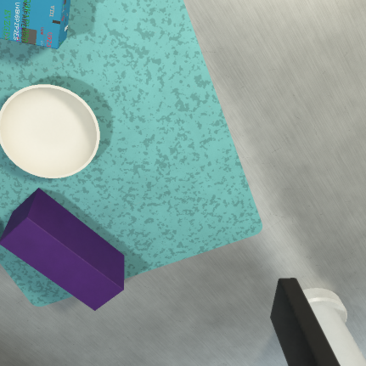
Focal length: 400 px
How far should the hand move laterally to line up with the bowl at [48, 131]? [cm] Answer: Close to 8.3 cm left.
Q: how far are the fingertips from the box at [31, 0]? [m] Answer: The gap is 0.284 m.
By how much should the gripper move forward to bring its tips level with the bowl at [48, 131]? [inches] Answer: I'd say 12.6 in.
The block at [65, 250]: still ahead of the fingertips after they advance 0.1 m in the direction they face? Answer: Yes.
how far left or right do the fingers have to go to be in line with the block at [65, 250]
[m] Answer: Estimate: 0.066 m left.
